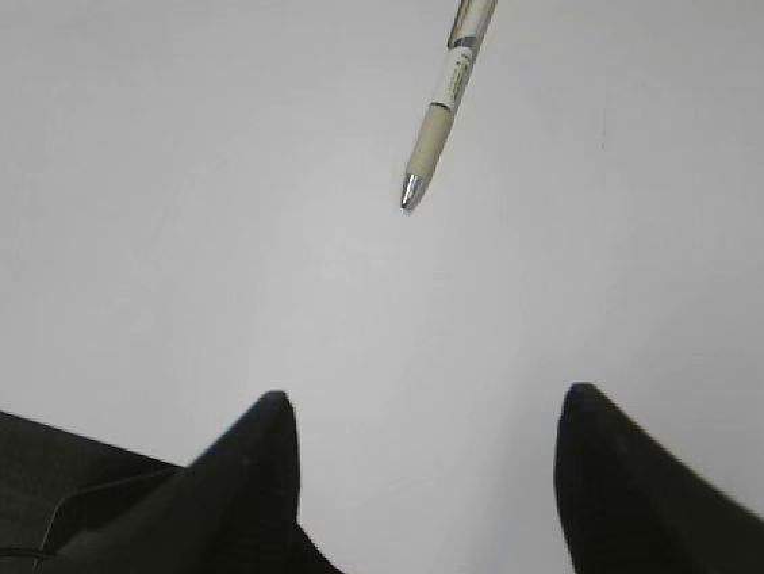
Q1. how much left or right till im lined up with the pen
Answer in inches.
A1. 0.4 right

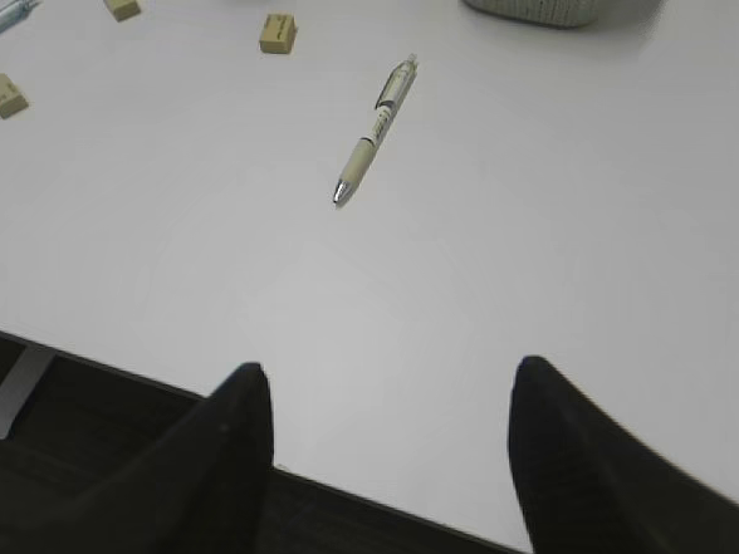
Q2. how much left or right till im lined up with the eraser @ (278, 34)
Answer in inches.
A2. 3.2 left

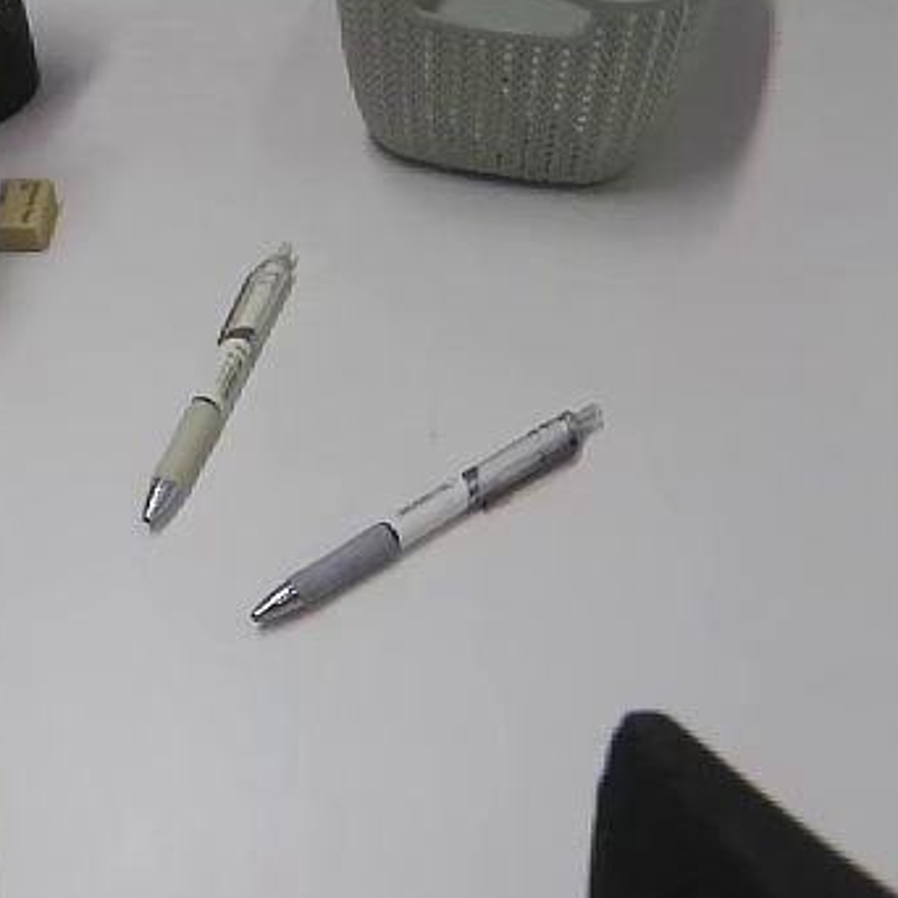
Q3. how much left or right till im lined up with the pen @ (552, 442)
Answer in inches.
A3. 3.7 right

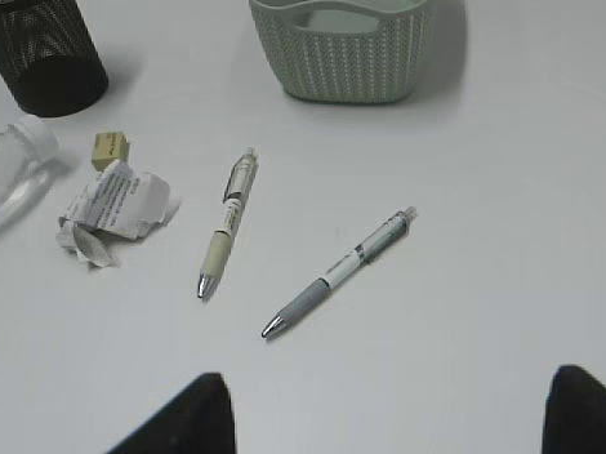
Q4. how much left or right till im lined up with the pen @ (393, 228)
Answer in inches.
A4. 0.3 right

